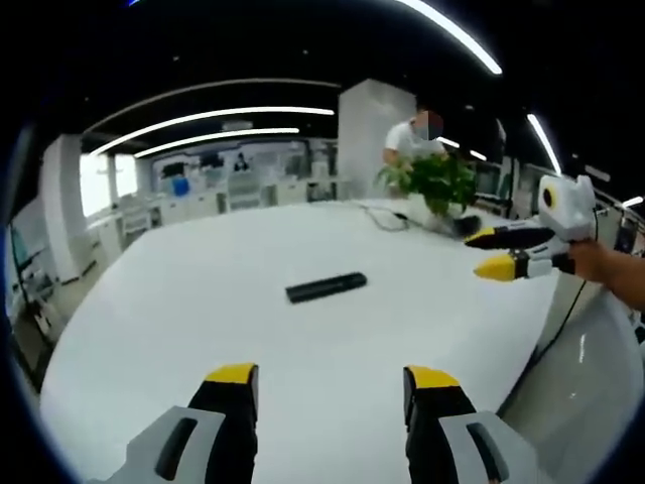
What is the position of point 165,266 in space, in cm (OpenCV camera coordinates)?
(-44.7, 1.9, 43.8)

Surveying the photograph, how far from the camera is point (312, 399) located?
0.616 ft

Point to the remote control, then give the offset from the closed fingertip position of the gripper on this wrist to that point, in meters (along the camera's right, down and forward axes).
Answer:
[326, 287], offset (-0.011, -0.001, 0.245)

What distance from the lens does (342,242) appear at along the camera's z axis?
604 millimetres

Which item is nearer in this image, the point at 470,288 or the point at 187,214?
the point at 470,288

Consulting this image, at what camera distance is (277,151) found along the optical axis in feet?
12.24

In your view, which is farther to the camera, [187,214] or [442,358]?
[187,214]

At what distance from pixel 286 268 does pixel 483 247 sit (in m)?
0.37

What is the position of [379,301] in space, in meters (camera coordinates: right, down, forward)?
(0.077, 0.072, 0.351)

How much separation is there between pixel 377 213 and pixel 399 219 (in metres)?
0.13

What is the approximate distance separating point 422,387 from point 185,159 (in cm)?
473.3

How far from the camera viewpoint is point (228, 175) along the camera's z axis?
2297 mm

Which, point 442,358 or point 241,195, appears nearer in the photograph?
point 442,358

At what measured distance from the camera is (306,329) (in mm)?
289

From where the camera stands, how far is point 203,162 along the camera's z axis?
10.891ft

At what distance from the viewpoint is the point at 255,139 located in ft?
11.61

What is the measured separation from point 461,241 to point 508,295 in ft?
1.14

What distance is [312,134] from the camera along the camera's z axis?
3834 millimetres
